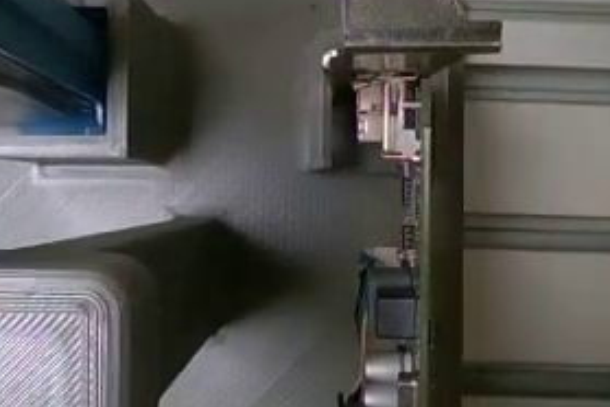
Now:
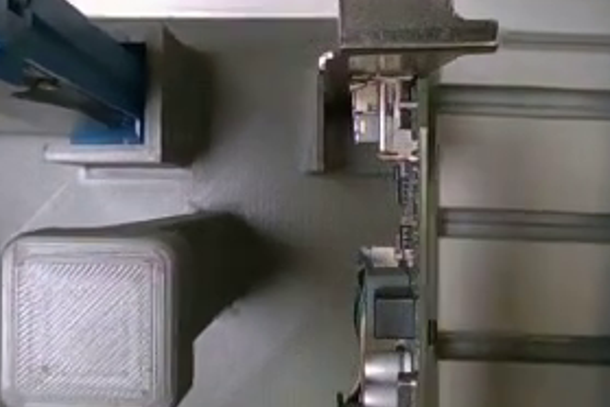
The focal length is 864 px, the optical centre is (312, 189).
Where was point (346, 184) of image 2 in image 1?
[357, 184]
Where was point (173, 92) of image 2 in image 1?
[143, 72]
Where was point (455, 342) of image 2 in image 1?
[484, 374]
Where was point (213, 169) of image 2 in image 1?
[194, 167]
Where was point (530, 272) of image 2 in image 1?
[575, 290]
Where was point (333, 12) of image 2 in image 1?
out of view
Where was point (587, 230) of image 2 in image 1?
out of view
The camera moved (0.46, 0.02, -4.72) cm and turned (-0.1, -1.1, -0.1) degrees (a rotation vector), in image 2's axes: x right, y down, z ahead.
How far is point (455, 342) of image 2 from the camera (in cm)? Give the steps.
In image 1: (484, 374)
Lens distortion: small
With the camera's turn undone = (484, 374) rotated by (0.1, 1.1, 0.1) degrees = (501, 373)
Parallax in x = 501 - 455 = 46 px
Pixels from centre = 501 - 312 = 189 px
Depth = (focal length * move right - pixels from centre * move ahead) / parallax = (864 * 0.46 - 189 * (-4.72)) / 46 = (397.44 - (-892.08)) / 46 = 1289.52 / 46 = 28.0 cm
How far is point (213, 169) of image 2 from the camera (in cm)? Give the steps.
In image 1: (194, 167)
Lens distortion: small
With the camera's turn undone = (194, 167) rotated by (0.1, 1.1, 0.1) degrees = (211, 165)
Parallax in y = 165 - 169 = -4 px, too small to triangulate
Estimated depth ≈ 27.0 cm
